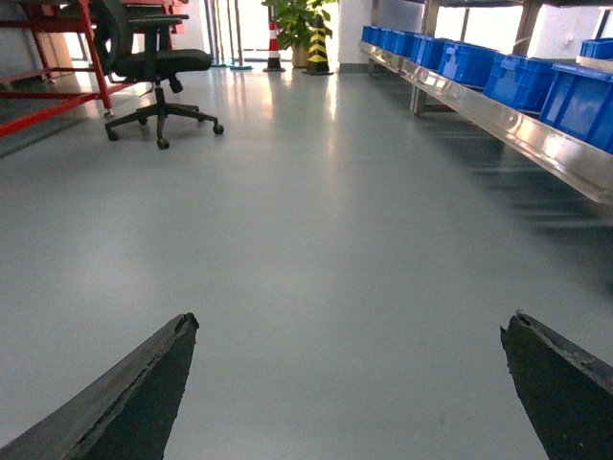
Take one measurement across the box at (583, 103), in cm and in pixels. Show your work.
Actual span ≈ 16.7 cm
Edge pixels: (575, 136), (593, 69)
Span in the image = sqrt((593 - 575)^2 + (136 - 69)^2) = 69 px
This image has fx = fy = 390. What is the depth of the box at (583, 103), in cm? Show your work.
Distance from the camera = focal length * actual span / span in the image = 390 * 16.7 / 69 = 94.4 cm
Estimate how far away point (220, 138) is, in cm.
221.1
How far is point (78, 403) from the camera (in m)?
0.071
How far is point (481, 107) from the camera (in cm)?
142.0
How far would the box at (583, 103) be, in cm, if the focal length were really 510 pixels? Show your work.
Distance from the camera = focal length * actual span / span in the image = 510 * 16.7 / 69 = 123.4 cm
